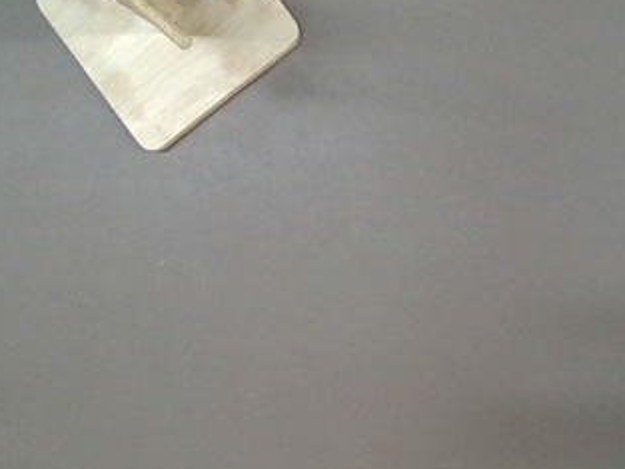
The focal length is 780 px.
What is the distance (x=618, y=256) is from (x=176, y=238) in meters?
0.362

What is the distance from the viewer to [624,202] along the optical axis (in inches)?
23.69

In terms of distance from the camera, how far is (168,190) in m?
0.661

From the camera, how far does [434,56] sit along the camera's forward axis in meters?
0.623

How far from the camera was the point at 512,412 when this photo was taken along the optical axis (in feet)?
2.034

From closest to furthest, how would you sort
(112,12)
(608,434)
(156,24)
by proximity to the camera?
(156,24)
(608,434)
(112,12)

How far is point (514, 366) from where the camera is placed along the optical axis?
619 mm

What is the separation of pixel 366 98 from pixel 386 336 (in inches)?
7.63

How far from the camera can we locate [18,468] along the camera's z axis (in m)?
0.690

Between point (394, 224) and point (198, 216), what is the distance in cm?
16.3

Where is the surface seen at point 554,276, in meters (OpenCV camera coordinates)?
(0.196, 0.034, 0.612)

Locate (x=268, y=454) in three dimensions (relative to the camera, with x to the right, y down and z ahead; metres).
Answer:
(-0.037, 0.188, 0.654)

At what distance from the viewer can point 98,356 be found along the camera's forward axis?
67.5cm

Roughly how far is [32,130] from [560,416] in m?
0.500

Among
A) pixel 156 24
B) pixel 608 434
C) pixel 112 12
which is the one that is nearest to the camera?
pixel 156 24

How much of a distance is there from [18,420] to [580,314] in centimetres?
49.0

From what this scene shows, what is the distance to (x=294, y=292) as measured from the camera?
2.120 ft

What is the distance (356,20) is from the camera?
2.074ft

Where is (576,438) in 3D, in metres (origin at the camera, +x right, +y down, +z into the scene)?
(0.218, 0.168, 0.612)

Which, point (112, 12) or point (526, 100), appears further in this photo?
point (112, 12)

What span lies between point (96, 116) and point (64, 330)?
0.602 ft

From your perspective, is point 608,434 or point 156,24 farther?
point 608,434
